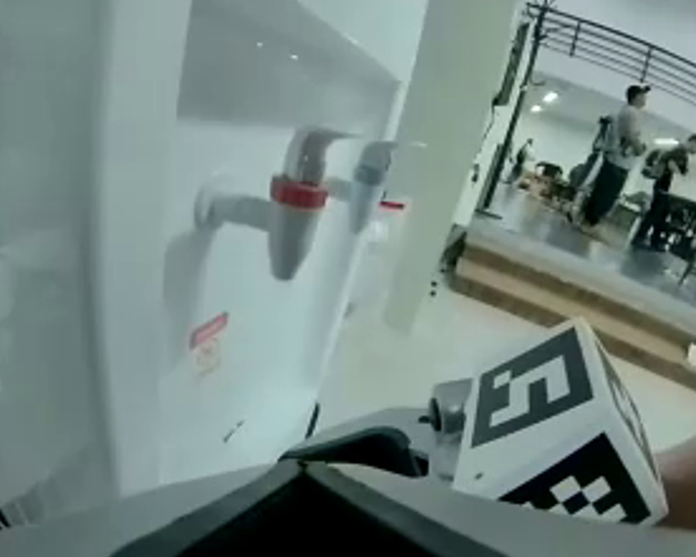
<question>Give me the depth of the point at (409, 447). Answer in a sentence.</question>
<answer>It's 8.0 inches away.</answer>
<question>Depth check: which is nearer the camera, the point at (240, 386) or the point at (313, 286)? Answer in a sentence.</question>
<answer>The point at (240, 386) is closer to the camera.</answer>
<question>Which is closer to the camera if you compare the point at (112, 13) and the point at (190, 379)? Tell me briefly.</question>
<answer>the point at (112, 13)</answer>
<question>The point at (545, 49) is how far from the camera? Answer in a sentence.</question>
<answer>I'd estimate 247.0 inches.</answer>
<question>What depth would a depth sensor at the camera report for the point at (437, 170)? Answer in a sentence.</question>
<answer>The point at (437, 170) sits about 50.7 inches away.</answer>
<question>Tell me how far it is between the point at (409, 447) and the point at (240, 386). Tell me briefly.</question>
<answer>roughly 5.6 inches</answer>
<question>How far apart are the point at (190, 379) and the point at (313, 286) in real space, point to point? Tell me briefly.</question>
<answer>~6.0 inches</answer>
